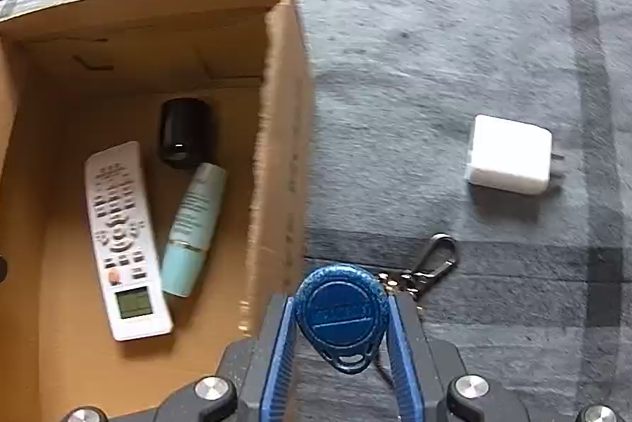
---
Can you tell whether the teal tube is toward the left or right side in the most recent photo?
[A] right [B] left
[B]
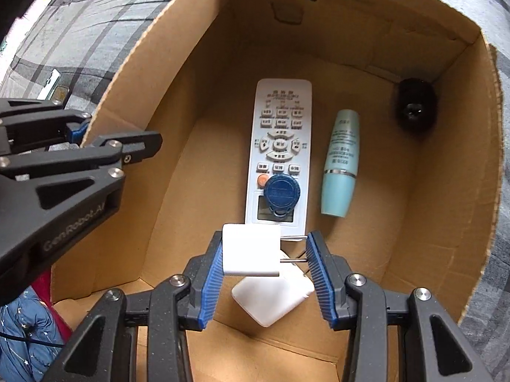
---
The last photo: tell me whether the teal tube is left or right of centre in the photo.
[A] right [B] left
[A]
